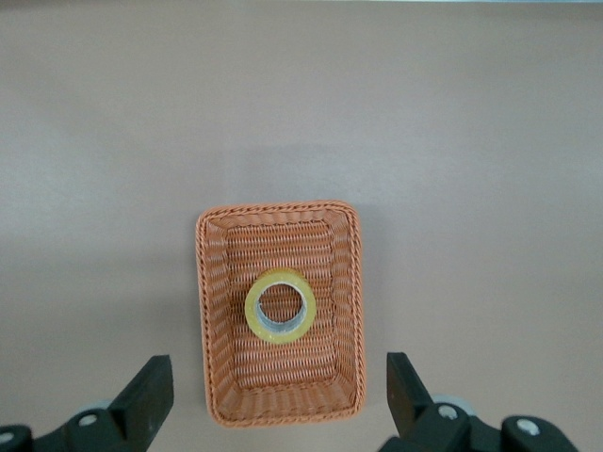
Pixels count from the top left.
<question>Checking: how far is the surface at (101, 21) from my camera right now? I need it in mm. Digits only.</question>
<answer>575</answer>
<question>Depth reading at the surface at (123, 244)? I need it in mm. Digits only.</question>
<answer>594</answer>
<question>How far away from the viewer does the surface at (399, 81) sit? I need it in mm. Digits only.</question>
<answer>595</answer>
